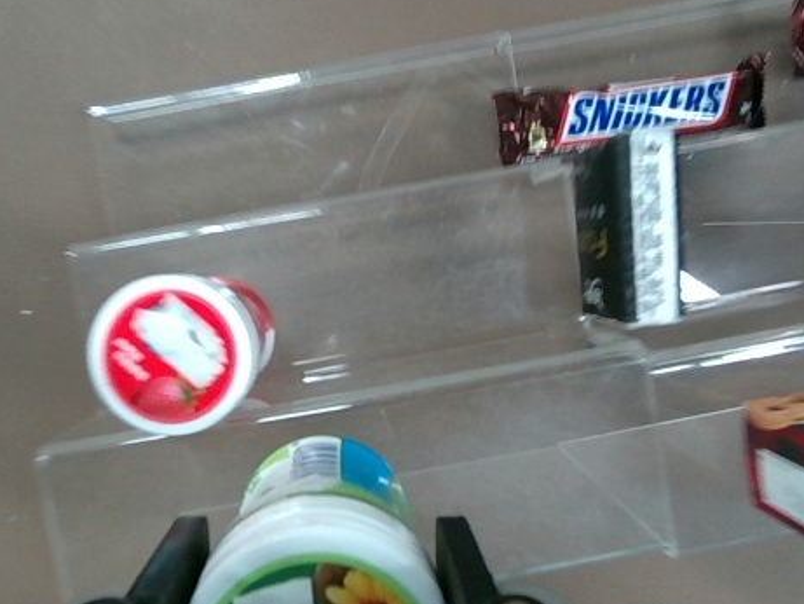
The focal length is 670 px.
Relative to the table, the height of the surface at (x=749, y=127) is 4.4 cm.
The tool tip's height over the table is 24.2 cm.
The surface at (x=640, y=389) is 14.3 cm above the table.
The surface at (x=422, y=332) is 7.2 cm above the table.
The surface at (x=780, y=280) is 1.6 cm above the table.
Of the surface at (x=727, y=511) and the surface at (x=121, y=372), the surface at (x=727, y=511) is lower.
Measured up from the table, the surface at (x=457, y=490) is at 14.4 cm.
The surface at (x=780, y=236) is 2.0 cm above the table.
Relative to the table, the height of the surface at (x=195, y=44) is 0.0 cm.
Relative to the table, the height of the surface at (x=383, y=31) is 0.0 cm.
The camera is 39.5 cm above the table.
